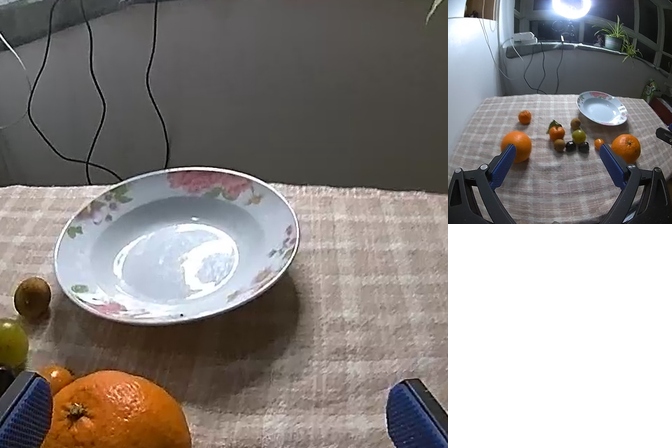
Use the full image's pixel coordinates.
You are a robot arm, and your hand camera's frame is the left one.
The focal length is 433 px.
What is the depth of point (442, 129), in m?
0.622
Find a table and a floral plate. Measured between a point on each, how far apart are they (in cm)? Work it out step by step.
Table: pixel (388, 308), depth ≈ 28.8 cm
Floral plate: pixel (101, 224), depth ≈ 34.8 cm
Gap in the image plane ≈ 22.6 cm
Depth gap = 34.8 - 28.8 = 6.0 cm
Straight-line distance = √(gap in the image plane² + depth gap²) = √(22.6² + 6.0²) = 23.4 cm
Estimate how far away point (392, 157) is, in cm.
67.1
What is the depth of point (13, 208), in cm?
42.7
